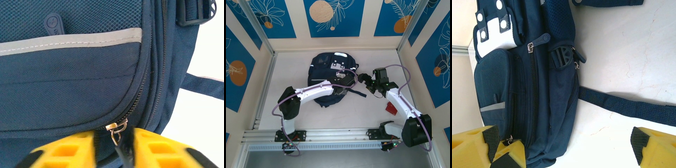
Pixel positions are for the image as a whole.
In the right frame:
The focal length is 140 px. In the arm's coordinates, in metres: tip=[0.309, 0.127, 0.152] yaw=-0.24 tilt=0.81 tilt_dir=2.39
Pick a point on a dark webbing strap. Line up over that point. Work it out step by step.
Dark webbing strap: at (627, 106)
Spot straight below the gripper: (628, 101)
Error right in the image ≈ -0.002 m
Error up in the image ≈ -0.008 m
Image right, in the arm's axes = (cos(yaw), sin(yaw)) = (cos(-0.24), sin(-0.24)) = (0.971, -0.238)
Image up, in the arm's axes = (-sin(yaw), cos(yaw)) = (0.238, 0.971)
Move = error right × image right + error up × image up = -0.002 × (0.971, -0.238) + (-0.008) × (0.238, 0.971) = (-0.004, -0.007) m
New position = tip + move = (0.309, 0.127) + (-0.004, -0.007) = (0.305, 0.120) m
Distance to move = √((-0.004)² + (-0.007)²) = 0.008 m
Already lined up (within 0.02 m)? 0.008 < 0.02, so yes
